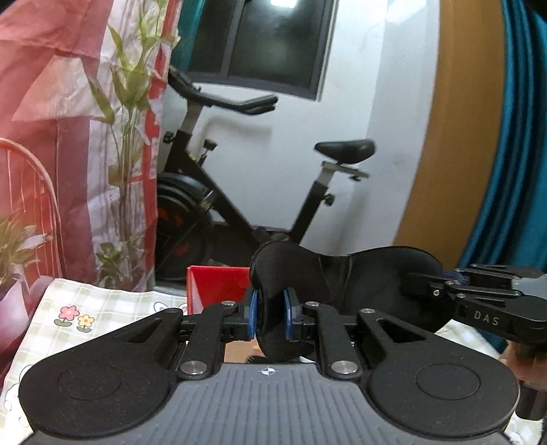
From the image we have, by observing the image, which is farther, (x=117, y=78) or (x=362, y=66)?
(x=362, y=66)

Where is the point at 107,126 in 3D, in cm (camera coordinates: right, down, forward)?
(-39.6, -25.8, 50.0)

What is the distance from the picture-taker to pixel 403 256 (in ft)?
0.701

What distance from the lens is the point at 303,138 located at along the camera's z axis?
120.0cm

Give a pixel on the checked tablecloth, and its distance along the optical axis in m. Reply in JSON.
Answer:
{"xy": [85, 308], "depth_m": 0.356}

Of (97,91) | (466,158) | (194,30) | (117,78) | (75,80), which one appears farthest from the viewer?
(194,30)

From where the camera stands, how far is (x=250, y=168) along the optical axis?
49.09 inches

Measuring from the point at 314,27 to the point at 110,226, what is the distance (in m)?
1.378

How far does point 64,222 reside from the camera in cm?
41.5

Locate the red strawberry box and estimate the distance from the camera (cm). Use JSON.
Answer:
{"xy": [215, 284], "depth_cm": 35.7}

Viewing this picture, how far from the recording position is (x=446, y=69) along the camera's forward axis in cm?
52.5

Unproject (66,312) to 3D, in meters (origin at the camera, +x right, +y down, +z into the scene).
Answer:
(-0.353, 0.142, 0.327)

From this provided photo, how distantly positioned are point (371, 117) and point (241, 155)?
27.09 inches

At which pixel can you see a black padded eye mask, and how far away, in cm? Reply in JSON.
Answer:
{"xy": [369, 277], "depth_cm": 22.2}

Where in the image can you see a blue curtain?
[513,171]

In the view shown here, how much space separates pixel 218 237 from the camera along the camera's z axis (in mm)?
1113

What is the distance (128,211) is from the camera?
2.316 ft

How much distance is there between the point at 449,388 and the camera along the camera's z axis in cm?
4.2

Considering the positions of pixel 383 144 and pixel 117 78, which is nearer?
pixel 117 78

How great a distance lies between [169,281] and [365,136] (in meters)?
1.216

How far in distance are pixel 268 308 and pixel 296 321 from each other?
0.129ft

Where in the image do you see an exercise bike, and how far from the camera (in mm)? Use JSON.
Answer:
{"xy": [225, 204], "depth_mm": 1036}
